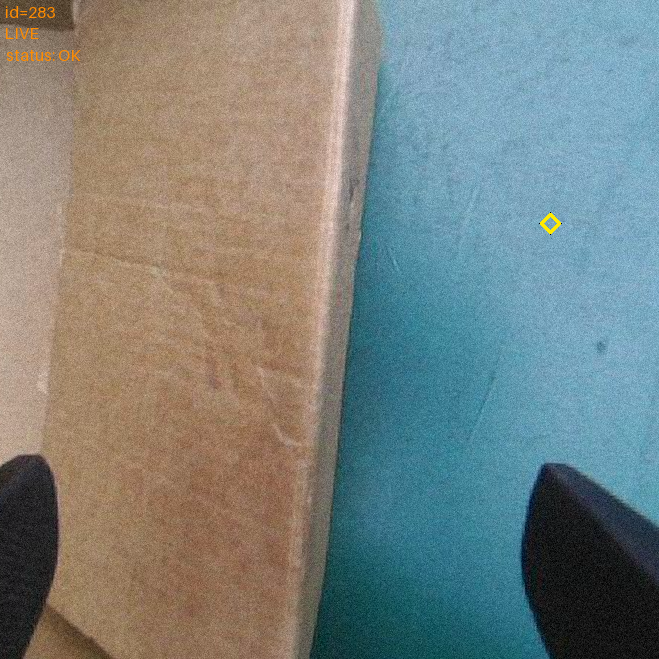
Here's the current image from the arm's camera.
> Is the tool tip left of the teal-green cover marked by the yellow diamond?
yes
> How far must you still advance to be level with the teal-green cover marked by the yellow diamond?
14.1 centimetres
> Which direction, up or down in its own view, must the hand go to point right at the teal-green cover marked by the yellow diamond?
up
